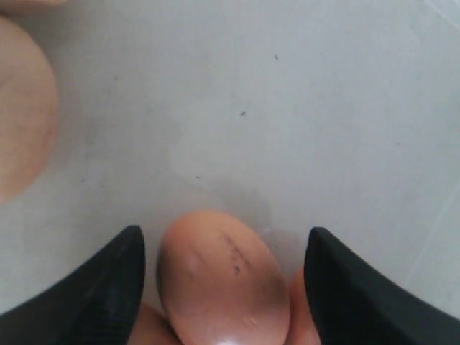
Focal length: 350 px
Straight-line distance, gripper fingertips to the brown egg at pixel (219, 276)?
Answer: 1.3 cm.
